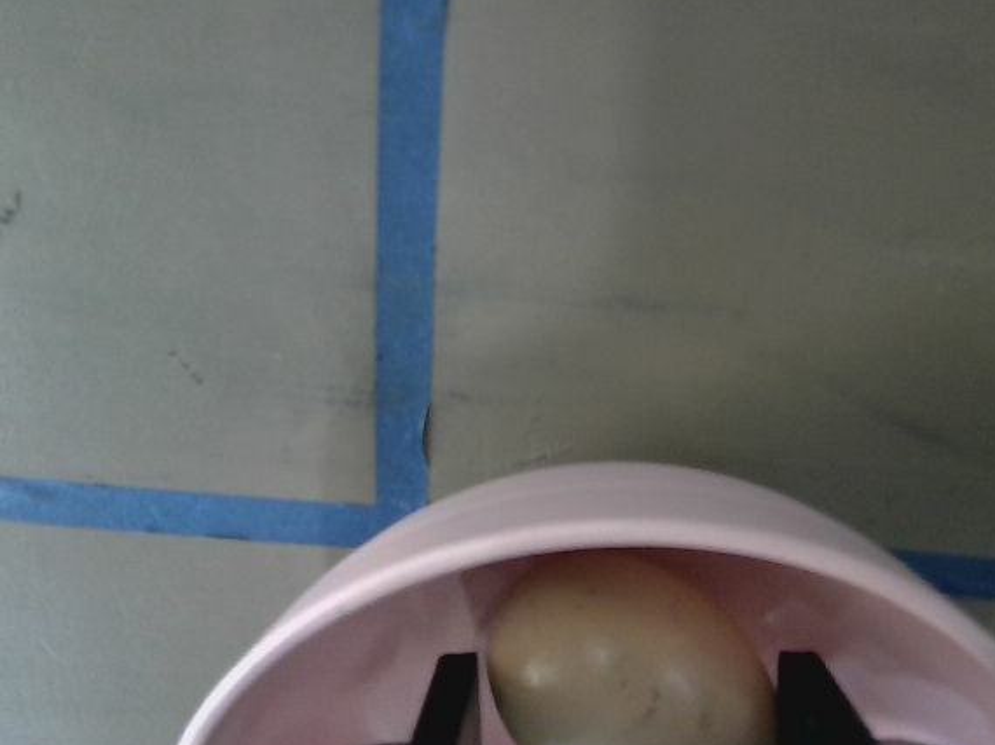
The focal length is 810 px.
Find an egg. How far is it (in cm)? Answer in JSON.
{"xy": [634, 691], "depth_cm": 13.2}
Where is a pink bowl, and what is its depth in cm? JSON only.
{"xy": [332, 683], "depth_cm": 14.0}
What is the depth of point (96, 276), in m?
0.14
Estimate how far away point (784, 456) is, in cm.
15.3
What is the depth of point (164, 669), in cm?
17.1
